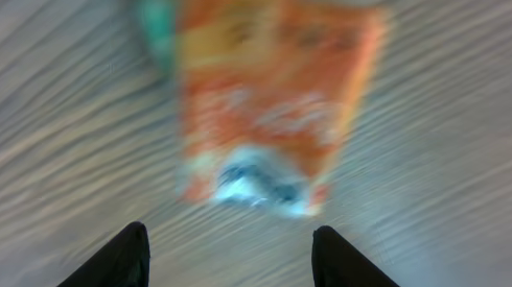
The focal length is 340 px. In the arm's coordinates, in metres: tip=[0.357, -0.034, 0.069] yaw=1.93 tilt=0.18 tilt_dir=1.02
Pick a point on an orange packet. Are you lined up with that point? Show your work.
Orange packet: at (278, 47)
Where the gripper would land: (231, 187)
Offset right in the image ≈ 0.013 m
Offset up in the image ≈ 0.048 m
Image right, in the arm's axes = (cos(yaw), sin(yaw)) = (cos(1.93), sin(1.93)) = (-0.352, 0.936)
Image up, in the arm's axes = (-sin(yaw), cos(yaw)) = (-0.936, -0.352)
Move = offset right * image right + offset up * image up = 0.013 * (-0.352, 0.936) + 0.048 * (-0.936, -0.352) = (-0.050, -0.005) m
New position = tip + move = (0.357, -0.034) + (-0.050, -0.005) = (0.307, -0.039) m
Length of the move = sqrt((-0.050)^2 + (-0.005)^2) = 0.050 m
Lined up (within 0.02 m)? 0.050 >= 0.02, so no
